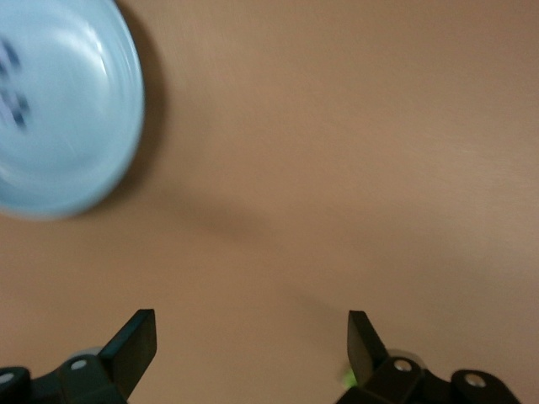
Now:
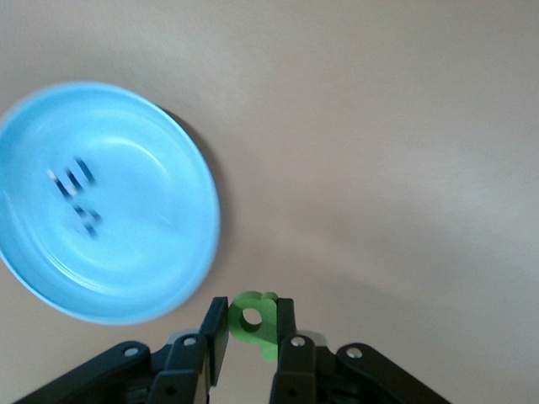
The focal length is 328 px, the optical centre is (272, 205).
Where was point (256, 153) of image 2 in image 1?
[191, 32]
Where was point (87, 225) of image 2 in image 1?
[17, 119]
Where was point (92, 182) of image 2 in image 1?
[19, 68]
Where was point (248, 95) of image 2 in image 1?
out of view
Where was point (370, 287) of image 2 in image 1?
[320, 183]
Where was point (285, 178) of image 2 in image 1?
[223, 60]
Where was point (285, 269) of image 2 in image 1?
[227, 164]
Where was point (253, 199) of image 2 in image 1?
[189, 84]
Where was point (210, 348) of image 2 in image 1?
on the gripper
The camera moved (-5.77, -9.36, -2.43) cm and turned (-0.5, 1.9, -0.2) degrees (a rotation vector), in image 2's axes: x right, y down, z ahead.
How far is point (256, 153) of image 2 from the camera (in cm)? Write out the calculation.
Same point in image 1: (191, 32)
Lens distortion: small
Corrected for the turn = (191, 32) rotated by (0.5, -1.9, 0.2) degrees = (180, 26)
Disparity in y = 26 − 153 = -127 px
Pixels from centre = 26 − 205 = -179 px
Depth = (focal length × move down − pixels from centre × move ahead) / disparity = (328 × (-9.36) − (-179) × (-2.43)) / (-127) = (-3070.08 − 434.97) / (-127) = -3505.05 / (-127) = 27.6 cm
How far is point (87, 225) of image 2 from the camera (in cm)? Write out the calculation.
Same point in image 1: (17, 119)
Lens distortion: small
Corrected for the turn = (17, 119) rotated by (0.5, -1.9, 0.2) degrees = (-1, 113)
Disparity in y = 113 − 225 = -112 px
Pixels from centre = 113 − 205 = -92 px
Depth = (focal length × move down − pixels from centre × move ahead) / disparity = (328 × (-9.36) − (-92) × (-2.43)) / (-112) = (-3070.08 − 223.56) / (-112) = -3293.64 / (-112) = 29.4 cm
